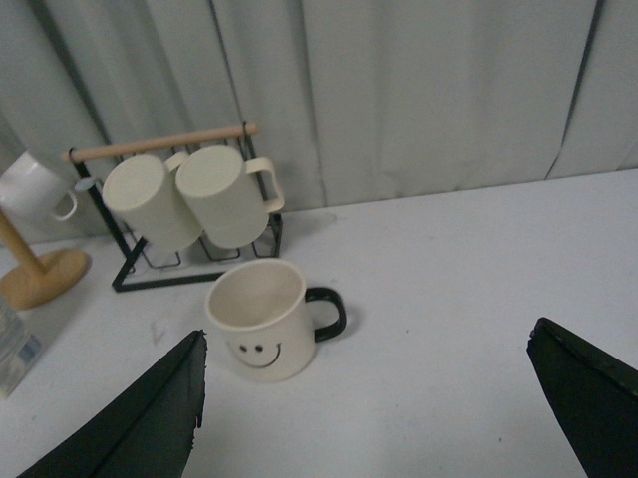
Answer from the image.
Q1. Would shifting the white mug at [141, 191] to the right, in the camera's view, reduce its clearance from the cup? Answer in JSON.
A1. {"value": "yes"}

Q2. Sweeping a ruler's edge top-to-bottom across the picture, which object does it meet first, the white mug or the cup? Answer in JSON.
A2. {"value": "the white mug"}

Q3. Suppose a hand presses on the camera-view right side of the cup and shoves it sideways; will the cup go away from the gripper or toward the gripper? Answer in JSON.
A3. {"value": "away from the gripper"}

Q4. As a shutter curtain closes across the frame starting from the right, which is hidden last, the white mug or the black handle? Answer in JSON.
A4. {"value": "the white mug"}

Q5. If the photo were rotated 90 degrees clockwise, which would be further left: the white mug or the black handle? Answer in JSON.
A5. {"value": "the black handle"}

